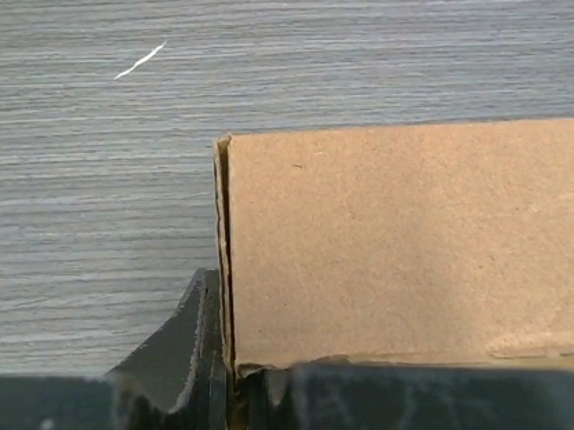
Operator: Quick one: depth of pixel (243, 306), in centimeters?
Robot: 8.7
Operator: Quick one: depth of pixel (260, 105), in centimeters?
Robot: 21.0
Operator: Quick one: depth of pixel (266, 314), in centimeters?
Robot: 8.6
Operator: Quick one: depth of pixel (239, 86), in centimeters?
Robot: 21.3
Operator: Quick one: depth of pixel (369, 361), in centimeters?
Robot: 8.3
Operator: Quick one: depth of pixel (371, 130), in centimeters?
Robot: 10.5
